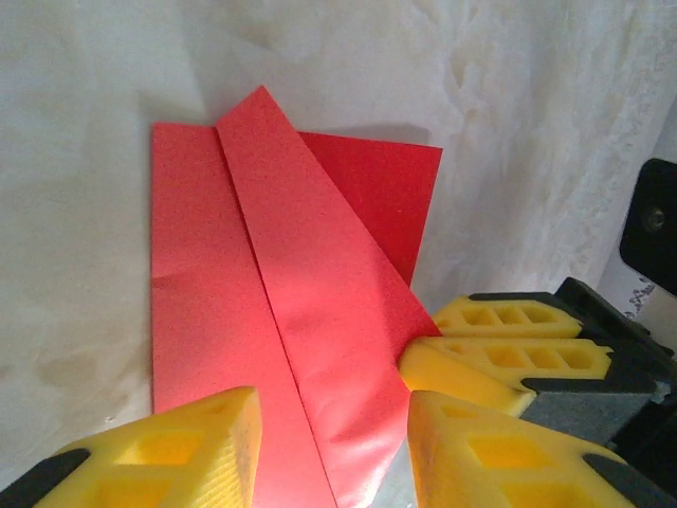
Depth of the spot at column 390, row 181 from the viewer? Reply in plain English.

I'd estimate 130 mm.

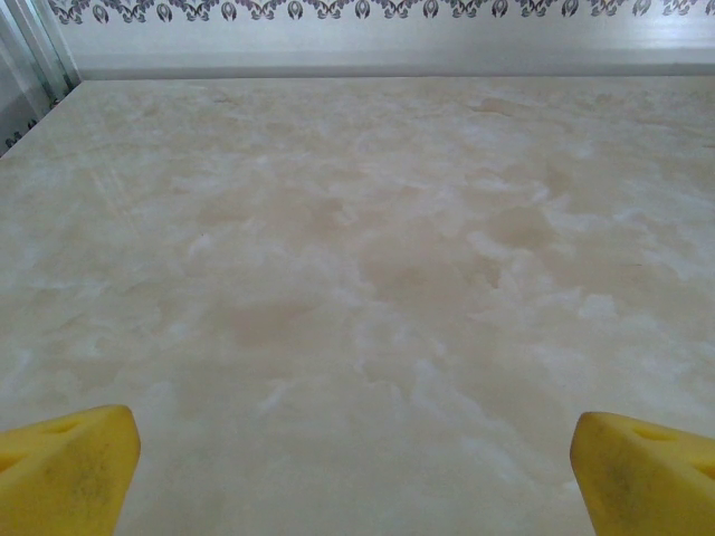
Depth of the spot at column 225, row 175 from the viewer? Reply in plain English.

I'd estimate 292 mm.

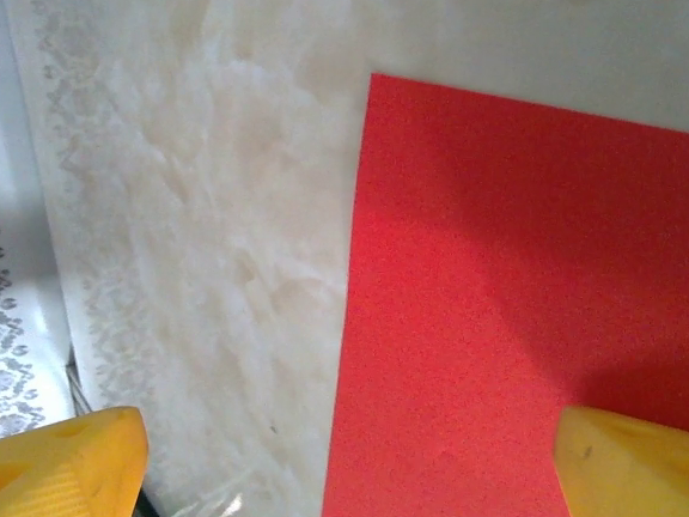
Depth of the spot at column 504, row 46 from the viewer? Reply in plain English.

I'd estimate 89 mm.

